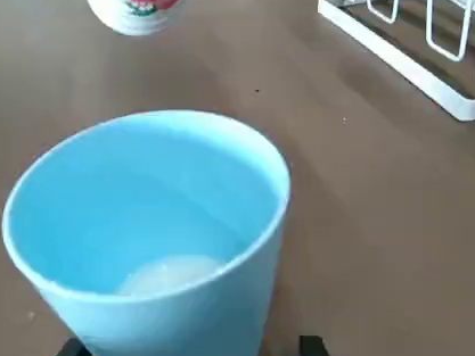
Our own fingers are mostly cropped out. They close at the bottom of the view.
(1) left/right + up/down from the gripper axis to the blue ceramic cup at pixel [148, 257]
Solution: Go 21mm left and 27mm up.
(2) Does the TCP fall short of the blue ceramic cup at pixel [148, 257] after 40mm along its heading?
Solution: Nope
